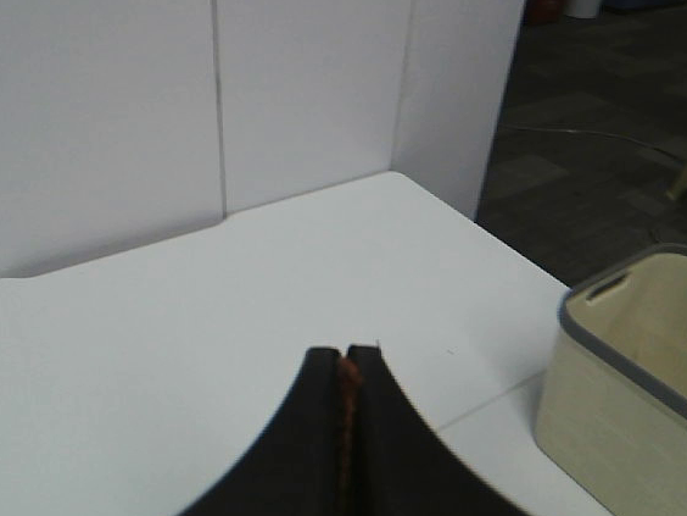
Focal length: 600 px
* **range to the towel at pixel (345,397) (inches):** 4
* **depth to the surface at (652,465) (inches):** 24
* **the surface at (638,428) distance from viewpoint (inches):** 24
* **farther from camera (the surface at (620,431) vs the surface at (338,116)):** surface at (338,116)
